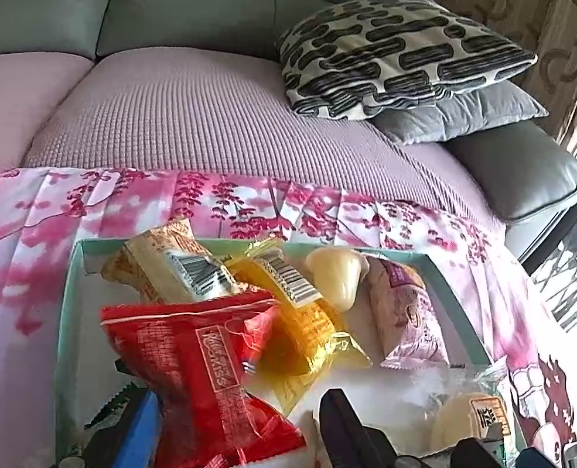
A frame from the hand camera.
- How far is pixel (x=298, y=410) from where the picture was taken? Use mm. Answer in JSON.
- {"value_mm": 193}
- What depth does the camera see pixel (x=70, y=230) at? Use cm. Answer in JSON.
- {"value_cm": 24.0}
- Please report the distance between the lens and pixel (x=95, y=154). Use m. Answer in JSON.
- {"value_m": 0.350}
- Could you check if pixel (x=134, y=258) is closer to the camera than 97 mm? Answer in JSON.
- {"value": false}
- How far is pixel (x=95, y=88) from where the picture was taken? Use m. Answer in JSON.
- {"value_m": 0.480}
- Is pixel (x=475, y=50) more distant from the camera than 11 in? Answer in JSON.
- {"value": true}
